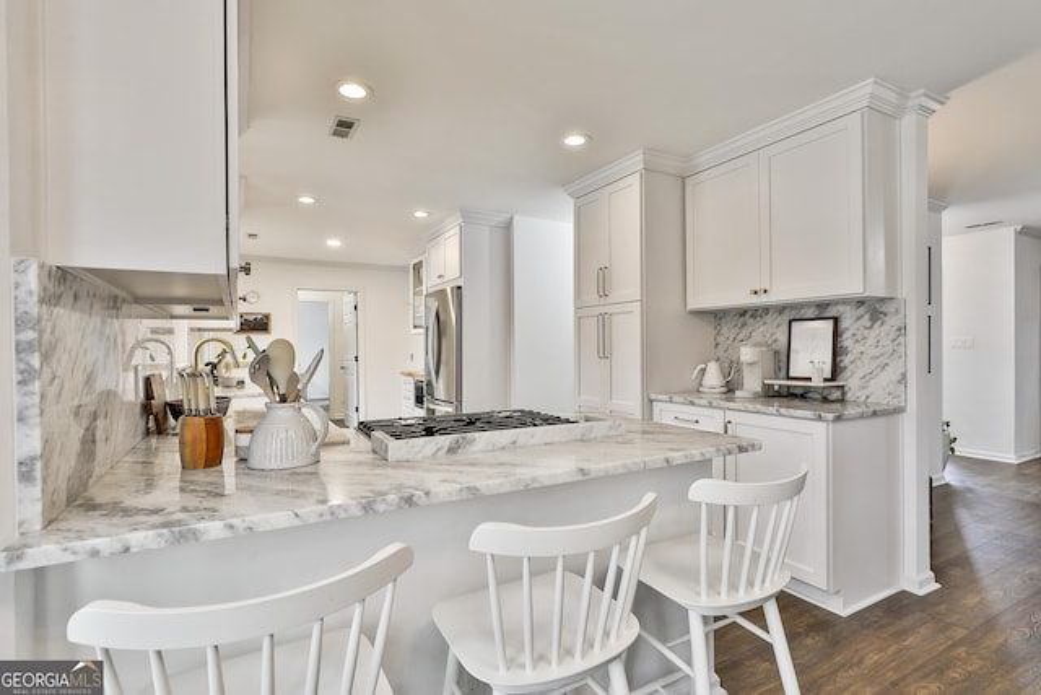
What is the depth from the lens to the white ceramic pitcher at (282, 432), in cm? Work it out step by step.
Edge pixels: (250, 437), (326, 437)
Physical span across the view ≈ 18.2 cm
Apparent span = 326 - 250 = 76 px
Focal length ≈ 520 px
Distance = focal length × physical span / apparent span = 520 × 18.2 / 76 = 124.5 cm
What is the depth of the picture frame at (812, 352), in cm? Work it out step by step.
Edge pixels: (811, 317), (811, 379)
Physical span across the view ≈ 33.5 cm
Apparent span = 379 - 317 = 62 px
Distance = focal length × physical span / apparent span = 520 × 33.5 / 62 = 281.0 cm
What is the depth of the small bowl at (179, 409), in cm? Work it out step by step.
Edge pixels: (167, 411), (230, 404)
Physical span across the view ≈ 23.1 cm
Apparent span = √((230 - 167)² + (411 - 404)²) = 63 px
Distance = focal length × physical span / apparent span = 520 × 23.1 / 63 = 190.7 cm
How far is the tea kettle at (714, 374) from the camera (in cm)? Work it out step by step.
Edge pixels: (691, 375), (734, 375)
Physical span across the view ≈ 26.3 cm
Apparent span = 734 - 691 = 43 px
Distance = focal length × physical span / apparent span = 520 × 26.3 / 43 = 318.0 cm
